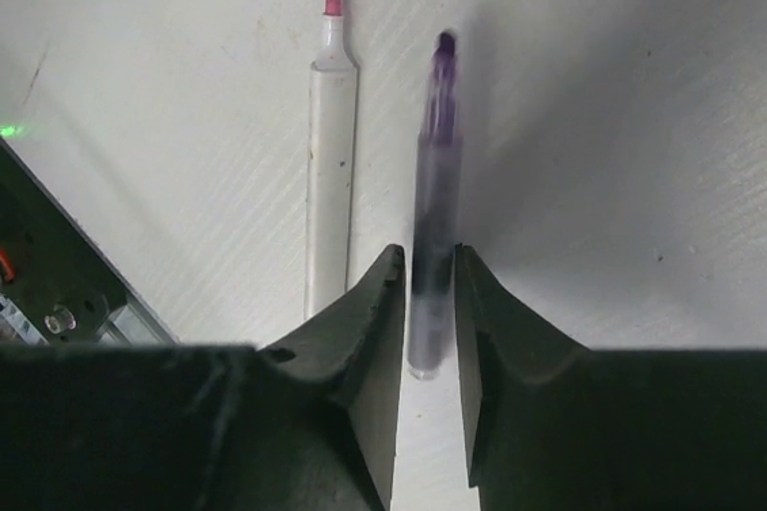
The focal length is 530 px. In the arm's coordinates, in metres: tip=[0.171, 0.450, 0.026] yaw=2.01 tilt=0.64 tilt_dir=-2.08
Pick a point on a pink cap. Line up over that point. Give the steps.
Pink cap: at (332, 2)
Spot straight below the gripper: (430, 257)
Offset right in the picture ≈ -0.025 m
Offset up in the picture ≈ 0.067 m
Picture right, in the arm's axes = (cos(yaw), sin(yaw)) = (cos(2.01), sin(2.01)) = (-0.425, 0.905)
Picture up, in the arm's axes = (-sin(yaw), cos(yaw)) = (-0.905, -0.425)
Move = offset right · picture right + offset up · picture up = -0.025 · (-0.425, 0.905) + 0.067 · (-0.905, -0.425) = (-0.050, -0.051) m
Target = tip + move = (0.171, 0.450) + (-0.050, -0.051) = (0.121, 0.399) m
Length of the move = √((-0.050)² + (-0.051)²) = 0.071 m
Already lined up (within 0.02 m)? 0.071 ≥ 0.02, so no
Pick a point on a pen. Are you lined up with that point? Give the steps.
Pen: at (438, 164)
Spot straight below the gripper: (430, 257)
Offset right in the picture ≈ 0.003 m
Offset up in the picture ≈ 0.028 m
Picture right, in the arm's axes = (cos(yaw), sin(yaw)) = (cos(2.01), sin(2.01)) = (-0.425, 0.905)
Picture up, in the arm's axes = (-sin(yaw), cos(yaw)) = (-0.905, -0.425)
Move = offset right · picture right + offset up · picture up = 0.003 · (-0.425, 0.905) + 0.028 · (-0.905, -0.425) = (-0.027, -0.009) m
Target = tip + move = (0.171, 0.450) + (-0.027, -0.009) = (0.144, 0.441) m
Length of the move = √((-0.027)² + (-0.009)²) = 0.028 m
Lined up (within 0.02 m)? 0.028 ≥ 0.02, so no
